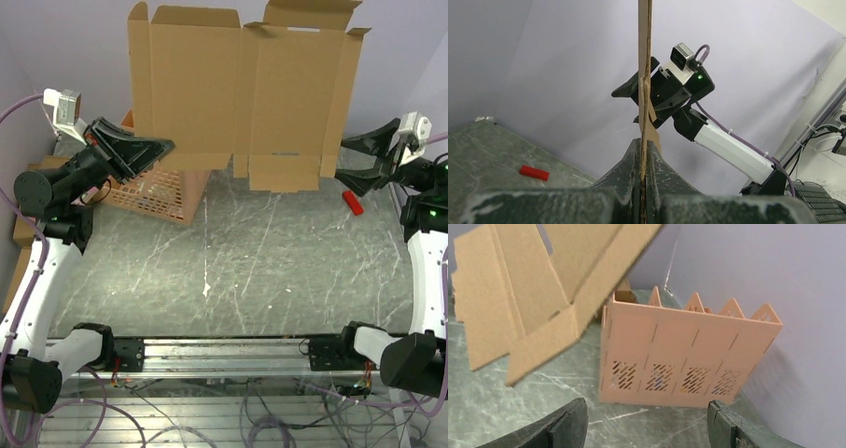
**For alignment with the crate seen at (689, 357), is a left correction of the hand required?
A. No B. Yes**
A.

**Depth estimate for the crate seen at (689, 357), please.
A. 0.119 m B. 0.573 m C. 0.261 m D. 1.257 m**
B.

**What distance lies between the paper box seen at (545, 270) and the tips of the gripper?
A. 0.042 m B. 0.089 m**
B.

